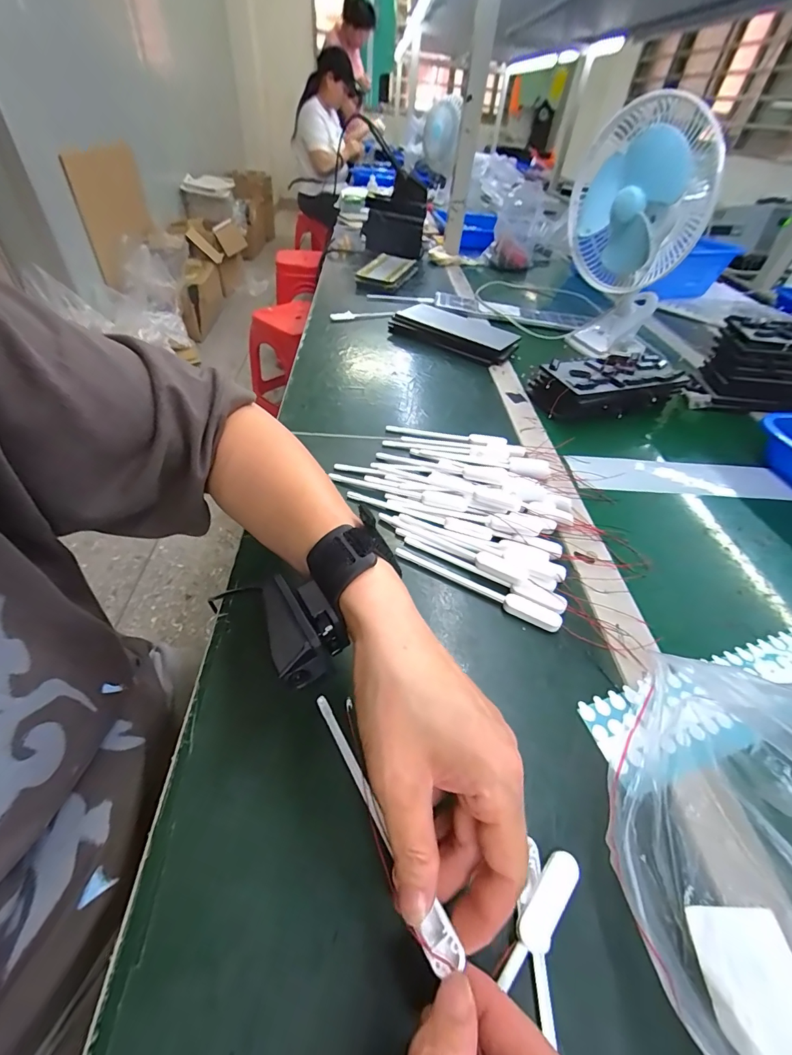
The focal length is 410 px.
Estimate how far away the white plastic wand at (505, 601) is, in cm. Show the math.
Endpoints: (395, 548), (560, 627)
Physical size ≈ 15.4 cm
Size in pixels = √((560 − 395)² + (627 − 548)²) = 183 px
Depth = focal length × physical size ÷ size in pixels = 410 × 15.4 ÷ 183 = 34.5 cm
